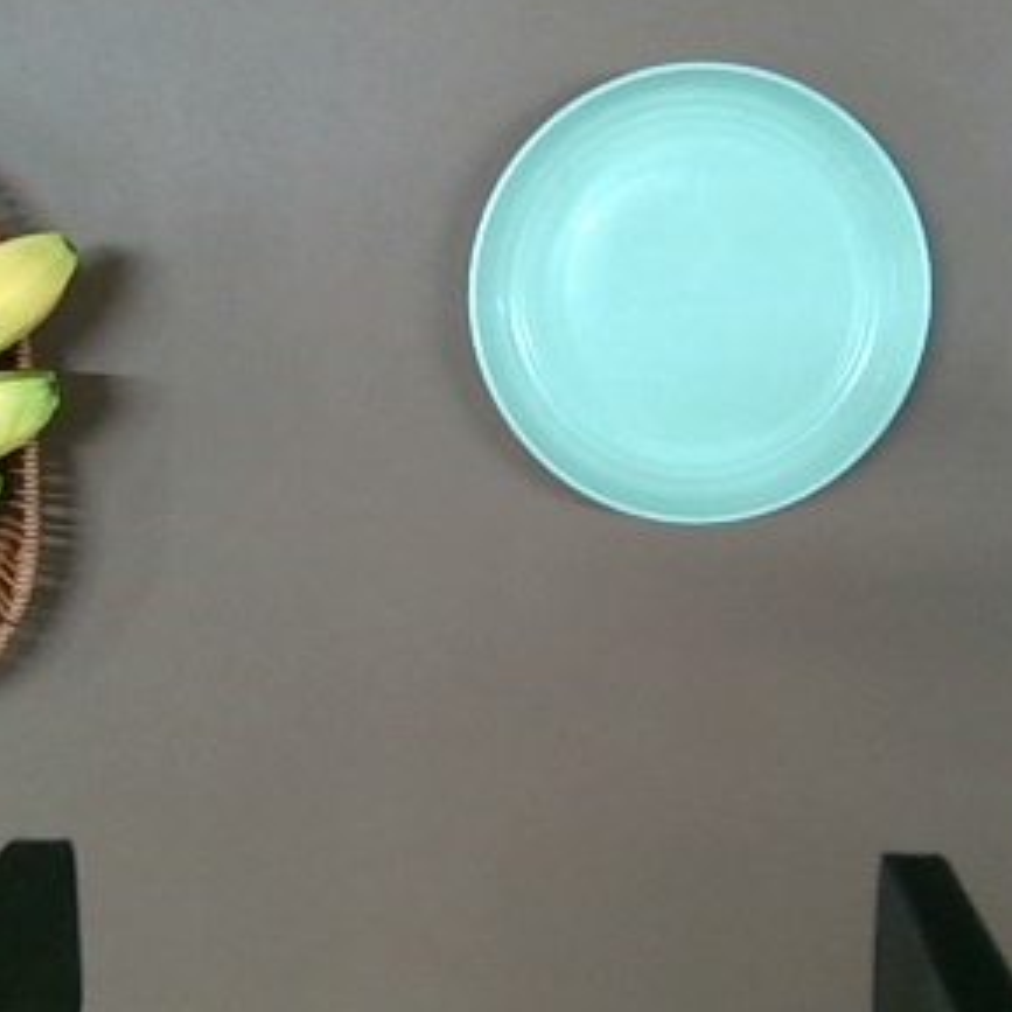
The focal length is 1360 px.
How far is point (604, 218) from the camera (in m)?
0.602
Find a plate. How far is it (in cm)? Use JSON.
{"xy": [698, 271], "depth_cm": 60.5}
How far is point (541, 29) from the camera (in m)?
0.595
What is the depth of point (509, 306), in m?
0.599
